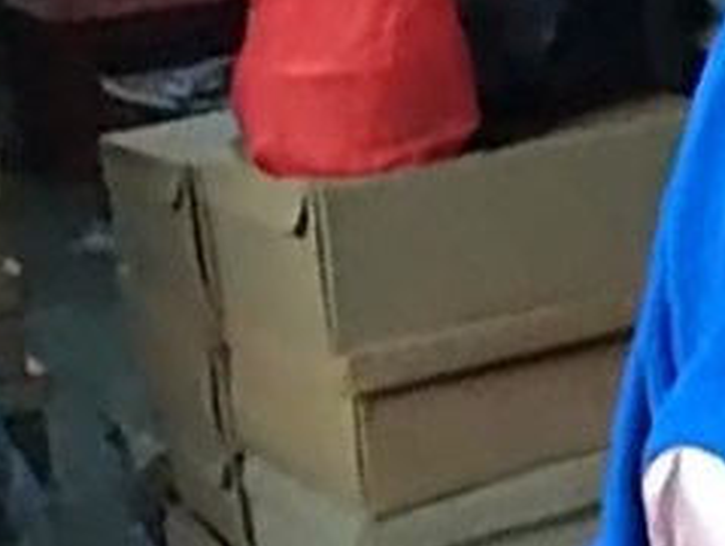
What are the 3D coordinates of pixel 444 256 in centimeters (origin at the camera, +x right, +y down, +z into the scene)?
(4.9, -1.0, 112.5)

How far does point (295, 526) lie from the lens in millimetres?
1208

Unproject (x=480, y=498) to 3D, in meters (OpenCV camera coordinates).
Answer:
(0.072, 0.138, 1.148)

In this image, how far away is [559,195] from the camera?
117.4 cm

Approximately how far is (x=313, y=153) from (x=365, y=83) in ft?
0.164

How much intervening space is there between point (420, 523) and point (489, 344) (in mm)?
116

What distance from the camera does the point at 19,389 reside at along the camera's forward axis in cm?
202.3

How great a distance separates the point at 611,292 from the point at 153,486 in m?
0.576

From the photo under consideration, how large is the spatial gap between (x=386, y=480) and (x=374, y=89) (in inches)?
9.16

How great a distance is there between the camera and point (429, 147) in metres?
1.122

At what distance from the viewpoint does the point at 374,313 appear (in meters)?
1.099

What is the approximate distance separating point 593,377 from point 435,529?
135 millimetres

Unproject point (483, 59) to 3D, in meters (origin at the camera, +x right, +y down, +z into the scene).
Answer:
(0.074, -0.129, 1.137)

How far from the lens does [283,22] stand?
1098mm

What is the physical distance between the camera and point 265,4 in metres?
1.109

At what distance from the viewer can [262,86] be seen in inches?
42.46

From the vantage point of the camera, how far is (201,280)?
127.3cm

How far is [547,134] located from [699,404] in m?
0.953
